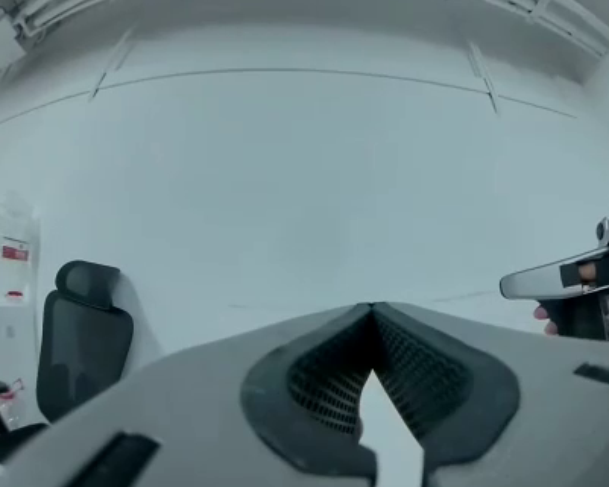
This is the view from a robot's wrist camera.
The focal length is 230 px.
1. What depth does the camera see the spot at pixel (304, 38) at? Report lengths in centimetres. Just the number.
99.4
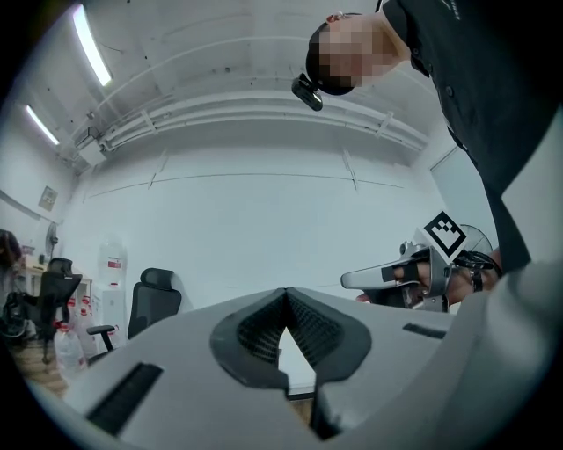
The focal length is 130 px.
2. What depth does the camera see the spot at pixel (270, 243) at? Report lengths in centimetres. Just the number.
111.6
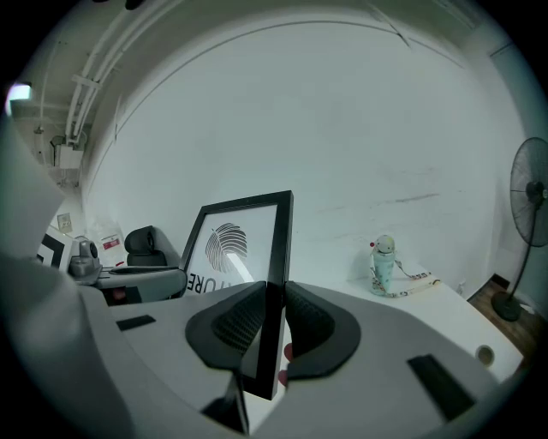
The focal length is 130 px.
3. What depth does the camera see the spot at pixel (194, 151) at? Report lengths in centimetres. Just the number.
51.2
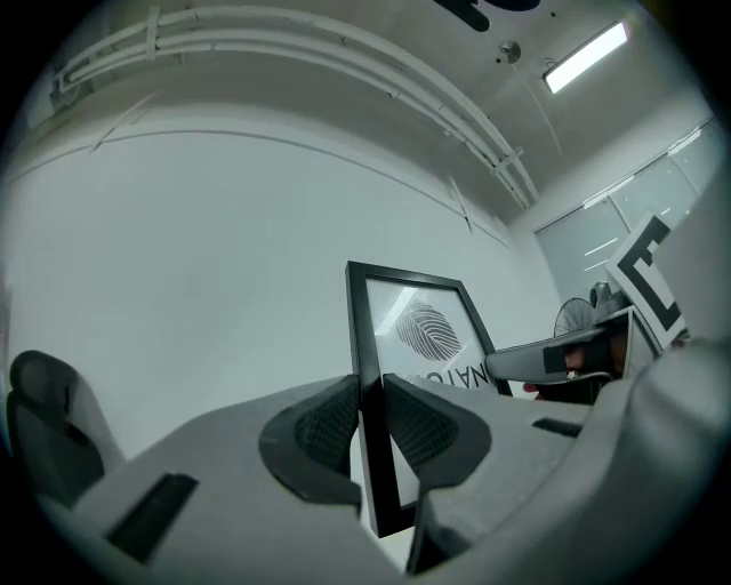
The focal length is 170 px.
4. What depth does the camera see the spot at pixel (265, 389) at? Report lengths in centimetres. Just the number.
35.5
